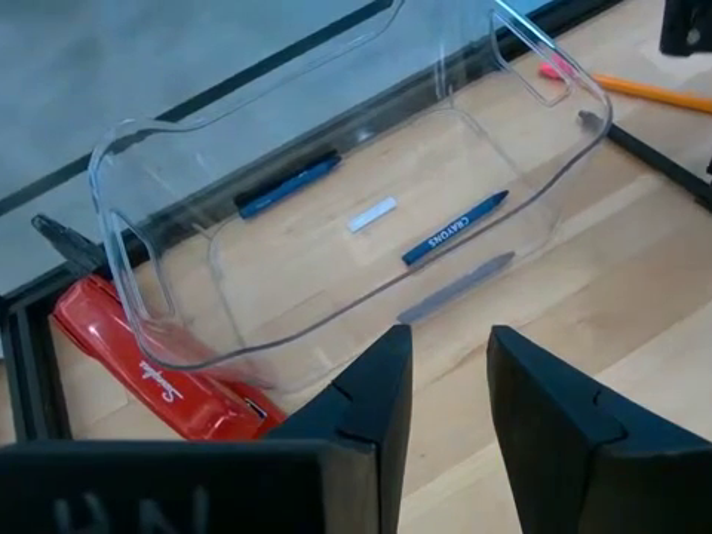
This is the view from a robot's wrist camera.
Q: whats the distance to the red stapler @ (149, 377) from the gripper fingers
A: 21.2 cm from the fingertips.
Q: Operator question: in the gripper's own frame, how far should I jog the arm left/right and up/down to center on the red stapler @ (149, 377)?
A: Move the gripper 14.8 cm left and 8.6 cm down.
